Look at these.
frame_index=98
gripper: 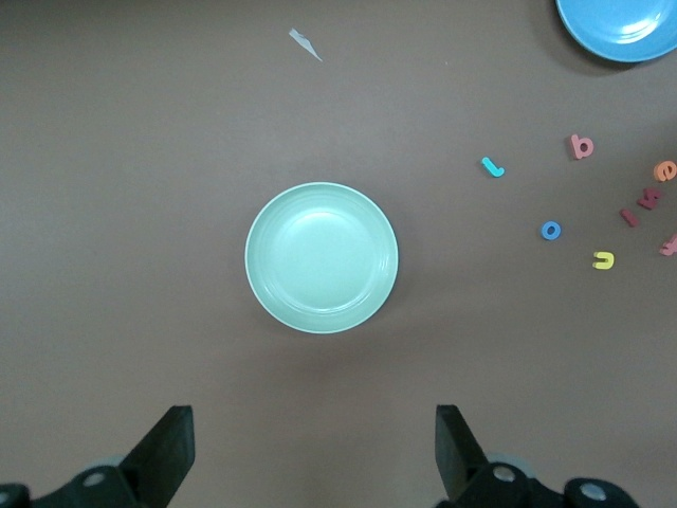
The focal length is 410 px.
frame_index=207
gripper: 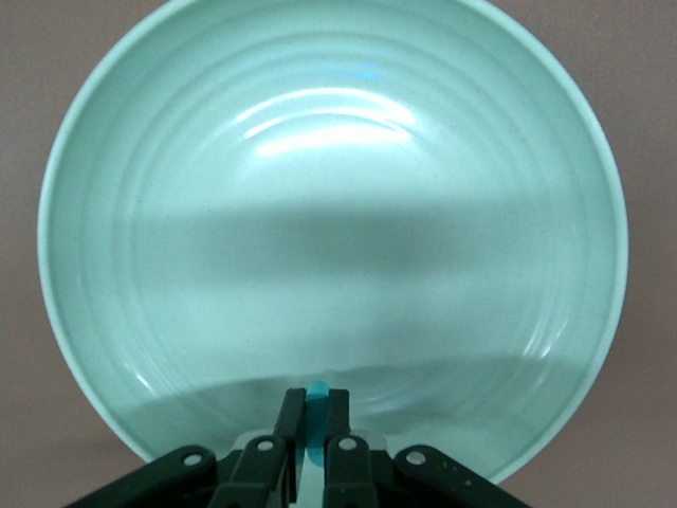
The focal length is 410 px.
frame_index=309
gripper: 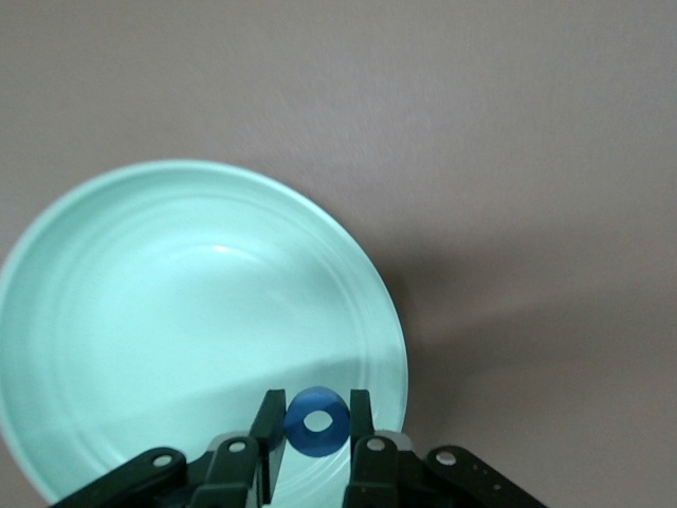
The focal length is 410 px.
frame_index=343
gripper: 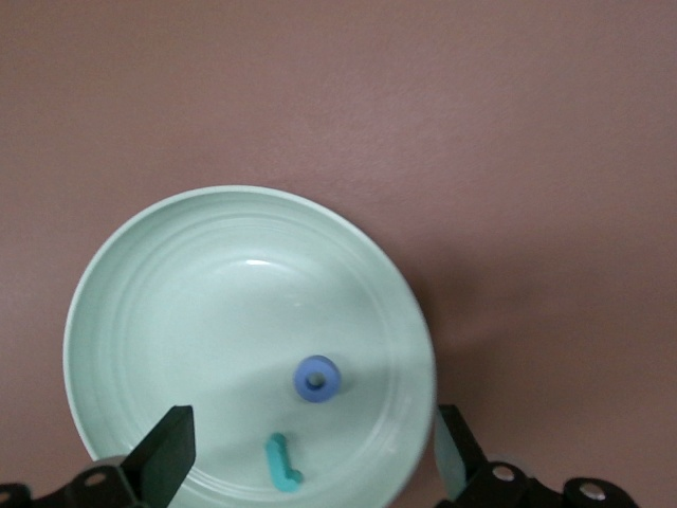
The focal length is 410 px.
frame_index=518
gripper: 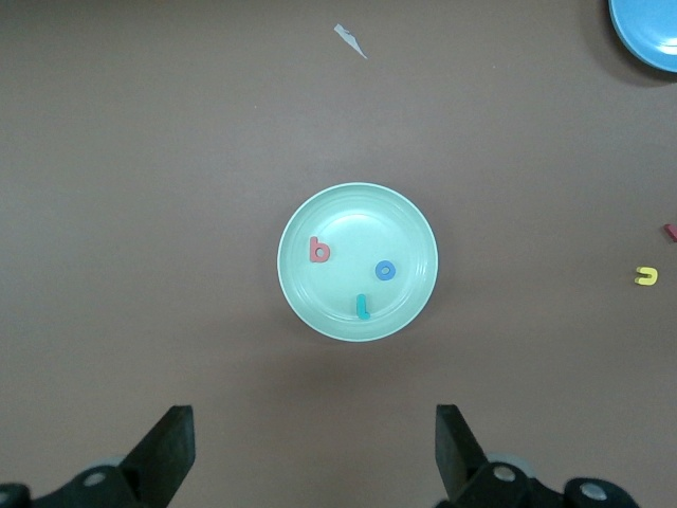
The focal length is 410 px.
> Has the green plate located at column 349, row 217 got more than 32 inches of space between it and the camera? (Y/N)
N.
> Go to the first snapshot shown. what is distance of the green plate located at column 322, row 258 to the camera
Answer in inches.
It's roughly 22 inches from the lens.
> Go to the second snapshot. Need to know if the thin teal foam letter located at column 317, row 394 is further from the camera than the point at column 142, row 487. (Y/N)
Y.
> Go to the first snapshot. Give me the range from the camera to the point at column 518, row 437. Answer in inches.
It's about 23 inches away.
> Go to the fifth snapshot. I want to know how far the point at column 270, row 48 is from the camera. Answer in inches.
About 20 inches from the camera.
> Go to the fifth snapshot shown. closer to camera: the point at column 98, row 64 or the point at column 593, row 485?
That's the point at column 593, row 485.
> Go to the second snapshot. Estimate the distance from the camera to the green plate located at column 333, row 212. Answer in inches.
Depth: 6 inches.
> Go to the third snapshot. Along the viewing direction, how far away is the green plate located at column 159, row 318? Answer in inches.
Around 8 inches.
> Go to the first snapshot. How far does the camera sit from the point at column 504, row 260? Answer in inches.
I'd estimate 22 inches.
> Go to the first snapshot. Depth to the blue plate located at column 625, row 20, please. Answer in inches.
Close to 20 inches.
